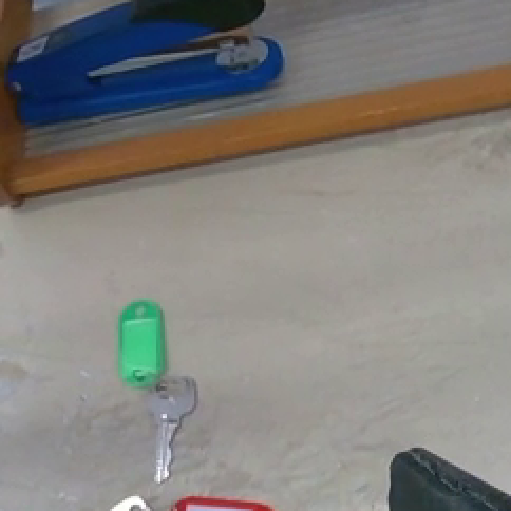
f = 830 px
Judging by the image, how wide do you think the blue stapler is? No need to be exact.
~6 cm
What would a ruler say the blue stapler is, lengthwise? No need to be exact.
~14 cm
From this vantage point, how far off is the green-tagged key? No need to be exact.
~42 cm
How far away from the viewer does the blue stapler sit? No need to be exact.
~45 cm
